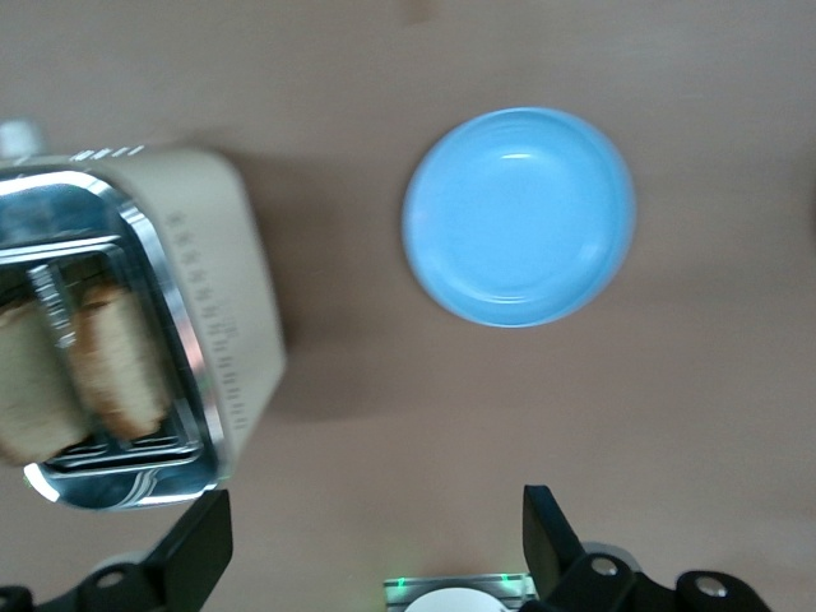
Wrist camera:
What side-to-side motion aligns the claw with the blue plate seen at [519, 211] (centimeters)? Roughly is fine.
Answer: 11 to the right
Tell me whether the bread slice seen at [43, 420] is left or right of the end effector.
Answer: left
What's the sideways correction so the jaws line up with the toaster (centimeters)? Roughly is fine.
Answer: 15 to the left
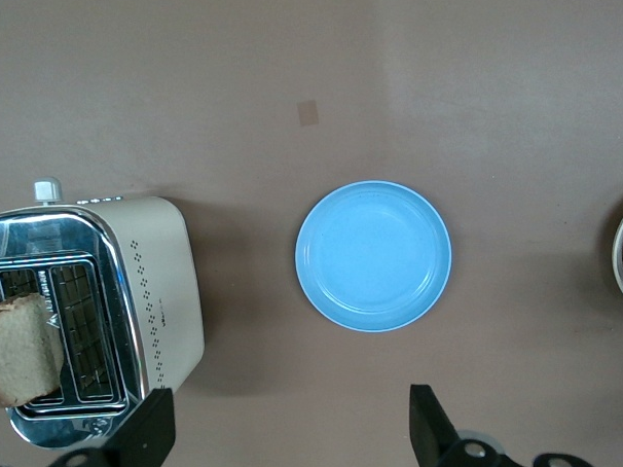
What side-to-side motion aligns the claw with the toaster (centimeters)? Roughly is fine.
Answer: 19 to the left
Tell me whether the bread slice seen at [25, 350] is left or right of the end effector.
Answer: left
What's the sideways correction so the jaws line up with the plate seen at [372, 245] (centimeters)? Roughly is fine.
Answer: 8 to the right
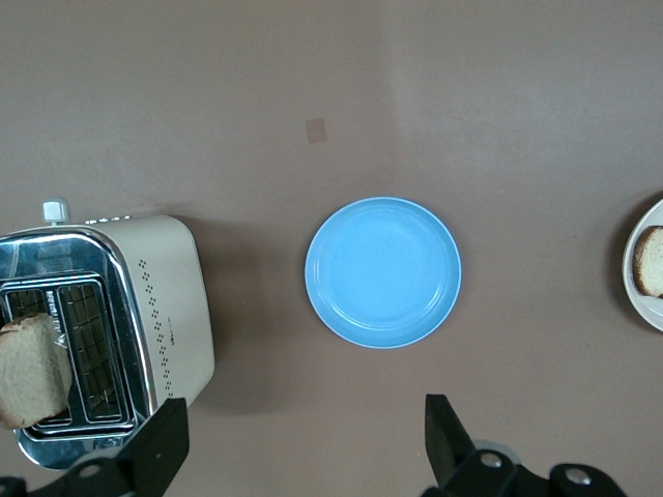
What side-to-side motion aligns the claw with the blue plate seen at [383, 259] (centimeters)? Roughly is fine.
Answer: 7 to the right
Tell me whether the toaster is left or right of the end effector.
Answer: left
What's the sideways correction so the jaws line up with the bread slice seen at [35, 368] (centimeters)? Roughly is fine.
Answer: 28 to the left
